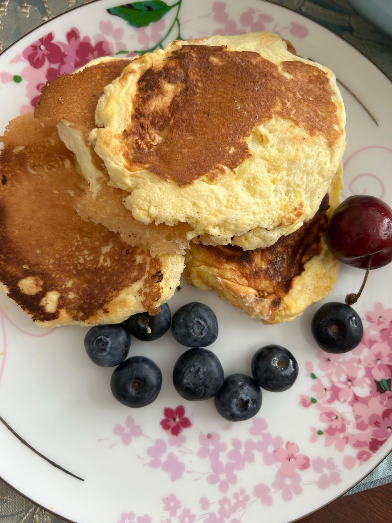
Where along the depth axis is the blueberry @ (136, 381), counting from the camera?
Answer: That's 17.9 centimeters.
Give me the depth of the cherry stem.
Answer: 18.8 centimeters or so.
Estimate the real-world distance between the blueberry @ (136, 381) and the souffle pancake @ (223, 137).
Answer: That's roughly 8.4 centimeters.
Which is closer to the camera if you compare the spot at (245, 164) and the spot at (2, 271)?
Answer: It's the spot at (245, 164).
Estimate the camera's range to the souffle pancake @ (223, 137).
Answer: About 15.3 centimeters.
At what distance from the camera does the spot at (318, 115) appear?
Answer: Around 15.9 centimeters.
